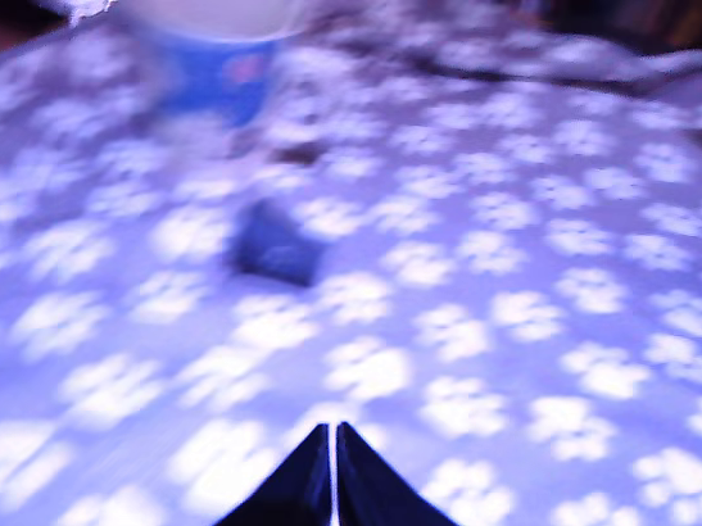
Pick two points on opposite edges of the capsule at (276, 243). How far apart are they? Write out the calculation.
Physical size ≈ 3.9 cm
Edges: (239, 227), (319, 263)
Apparent size = sqrt((319 - 239)^2 + (263 - 227)^2) = 88 px
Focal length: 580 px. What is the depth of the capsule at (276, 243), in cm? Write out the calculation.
Distance = focal length * physical size / apparent size = 580 * 3.9 / 88 = 25.7 cm
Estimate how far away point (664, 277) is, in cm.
31.3
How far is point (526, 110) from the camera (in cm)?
40.6
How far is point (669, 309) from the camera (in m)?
0.297
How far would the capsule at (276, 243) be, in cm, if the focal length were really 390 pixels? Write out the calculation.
Distance = focal length * physical size / apparent size = 390 * 3.9 / 88 = 17.3 cm
